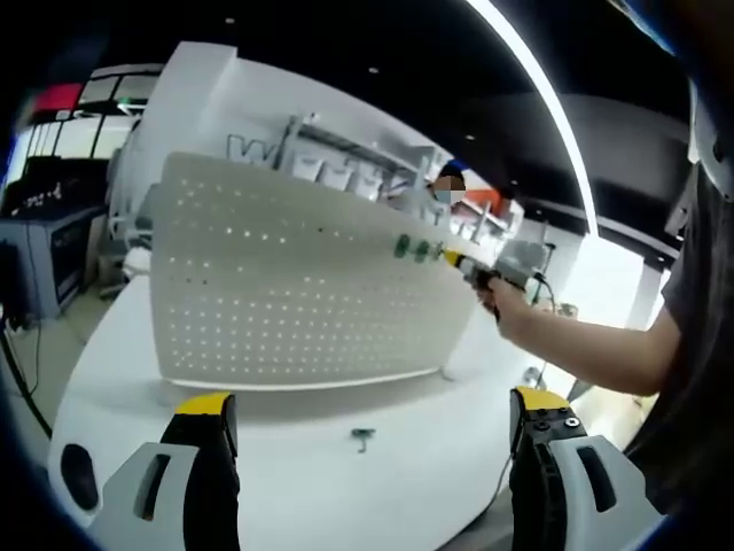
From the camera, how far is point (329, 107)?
2318 mm

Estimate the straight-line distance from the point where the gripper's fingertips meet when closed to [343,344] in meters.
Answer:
0.336

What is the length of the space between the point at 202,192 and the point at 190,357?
0.258m

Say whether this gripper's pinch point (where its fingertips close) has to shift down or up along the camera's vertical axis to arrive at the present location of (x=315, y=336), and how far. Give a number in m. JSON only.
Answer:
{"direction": "down", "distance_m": 0.047}

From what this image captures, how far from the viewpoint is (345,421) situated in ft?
1.287

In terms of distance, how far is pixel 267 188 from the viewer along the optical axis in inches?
11.27

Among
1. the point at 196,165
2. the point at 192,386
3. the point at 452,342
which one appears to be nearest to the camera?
the point at 196,165

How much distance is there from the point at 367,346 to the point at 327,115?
9.310ft

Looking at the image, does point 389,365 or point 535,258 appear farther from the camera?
point 389,365

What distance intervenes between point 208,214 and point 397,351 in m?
0.462

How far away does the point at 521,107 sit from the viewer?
1.672 m

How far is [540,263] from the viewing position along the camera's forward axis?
30.1 cm

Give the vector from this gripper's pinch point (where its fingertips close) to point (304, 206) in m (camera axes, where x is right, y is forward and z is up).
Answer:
(-0.089, 0.196, 0.154)

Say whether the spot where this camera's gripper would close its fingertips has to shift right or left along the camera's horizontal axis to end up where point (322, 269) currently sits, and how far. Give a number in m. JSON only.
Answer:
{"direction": "left", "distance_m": 0.070}

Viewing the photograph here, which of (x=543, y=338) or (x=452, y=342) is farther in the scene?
(x=452, y=342)

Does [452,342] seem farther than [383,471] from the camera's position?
Yes

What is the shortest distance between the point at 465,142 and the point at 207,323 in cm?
365.0

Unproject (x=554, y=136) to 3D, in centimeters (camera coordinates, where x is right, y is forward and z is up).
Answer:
(213.3, 183.2, 167.2)

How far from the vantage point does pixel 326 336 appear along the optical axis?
0.423 meters

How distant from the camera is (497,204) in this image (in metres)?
4.224

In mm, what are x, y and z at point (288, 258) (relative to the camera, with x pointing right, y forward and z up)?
(-118, 338, 32)

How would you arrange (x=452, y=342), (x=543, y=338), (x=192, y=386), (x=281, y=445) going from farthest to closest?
1. (x=452, y=342)
2. (x=192, y=386)
3. (x=281, y=445)
4. (x=543, y=338)

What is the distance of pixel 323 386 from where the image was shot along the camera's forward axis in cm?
46.4

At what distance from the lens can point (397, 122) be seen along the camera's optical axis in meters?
2.786

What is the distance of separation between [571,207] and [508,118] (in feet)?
8.859

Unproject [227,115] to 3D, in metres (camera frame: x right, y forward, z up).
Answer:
(-1.509, 1.810, 1.749)

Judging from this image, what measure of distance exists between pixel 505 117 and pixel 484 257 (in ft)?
8.447
